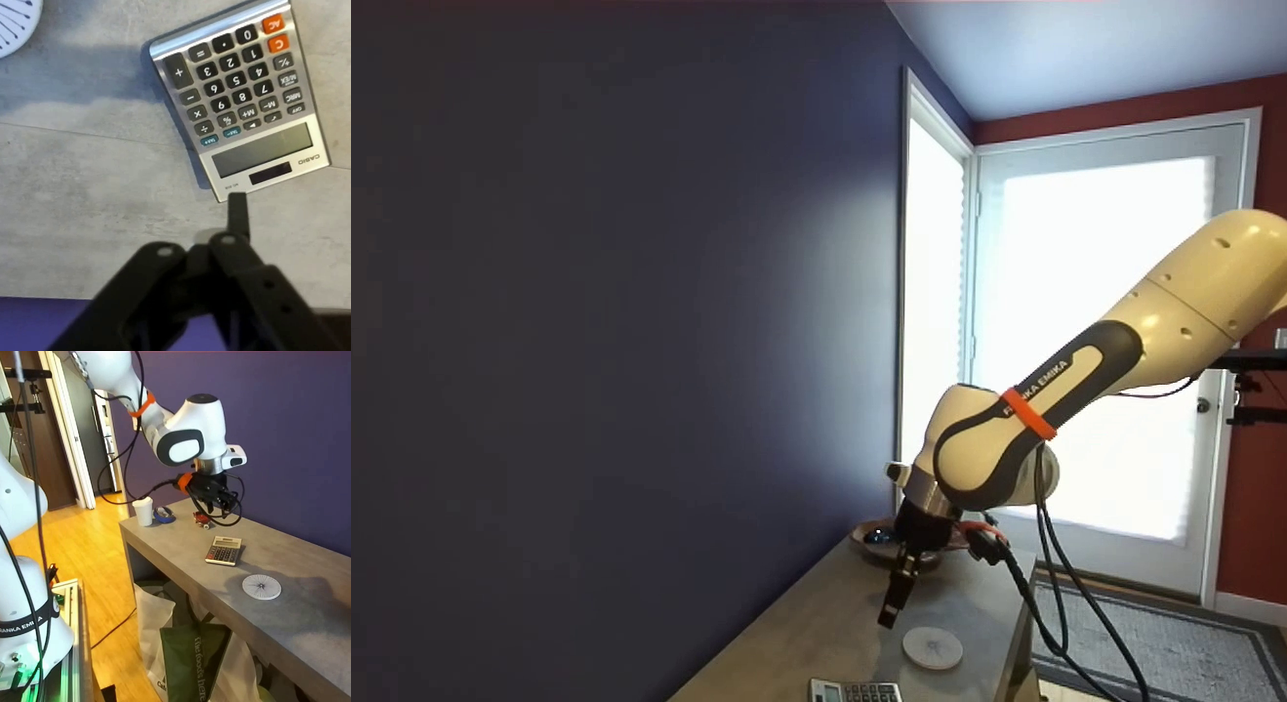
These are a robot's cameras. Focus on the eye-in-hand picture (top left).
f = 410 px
In this photo, of the surface at 240,35 and the surface at 119,259, the more distant one is the surface at 119,259.
Straight-line distance, the surface at 304,181 to the grey table @ 38,221: 24.8 centimetres.
The distance between the lens and the grey table @ 38,221 is 39.4 centimetres.
Seen from the camera, the surface at 98,197 lies at a depth of 37.8 centimetres.
Depth comparison of the surface at 349,3 and the surface at 129,93: the farther is the surface at 129,93.
